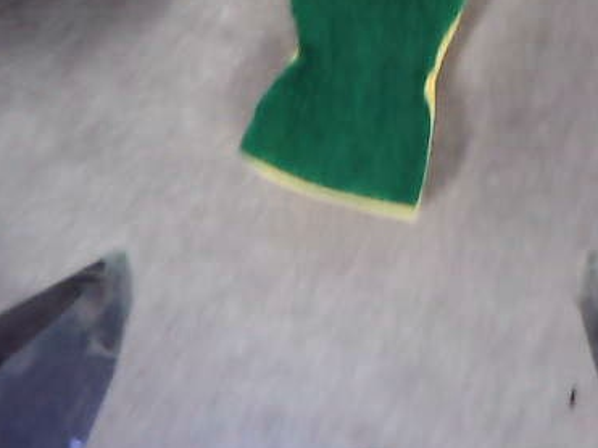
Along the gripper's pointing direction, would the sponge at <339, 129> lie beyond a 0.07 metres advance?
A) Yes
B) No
A) Yes

